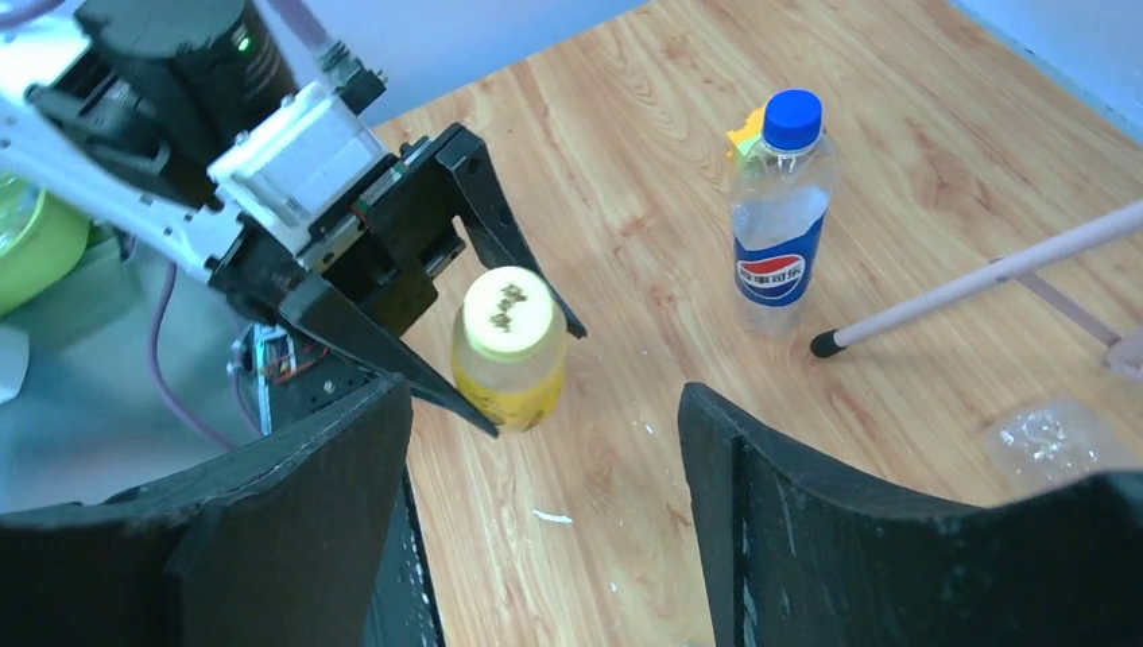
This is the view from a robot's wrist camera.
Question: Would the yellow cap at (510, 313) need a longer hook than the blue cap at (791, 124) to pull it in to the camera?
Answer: no

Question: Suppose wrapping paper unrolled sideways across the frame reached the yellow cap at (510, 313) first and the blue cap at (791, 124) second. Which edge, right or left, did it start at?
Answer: left

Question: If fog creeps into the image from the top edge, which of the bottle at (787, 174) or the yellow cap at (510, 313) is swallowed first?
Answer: the bottle

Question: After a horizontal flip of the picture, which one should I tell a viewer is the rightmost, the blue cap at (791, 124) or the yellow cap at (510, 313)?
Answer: the yellow cap

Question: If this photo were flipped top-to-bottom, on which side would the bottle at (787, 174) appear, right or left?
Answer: right

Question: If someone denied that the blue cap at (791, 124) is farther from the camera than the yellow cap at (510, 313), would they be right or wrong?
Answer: wrong

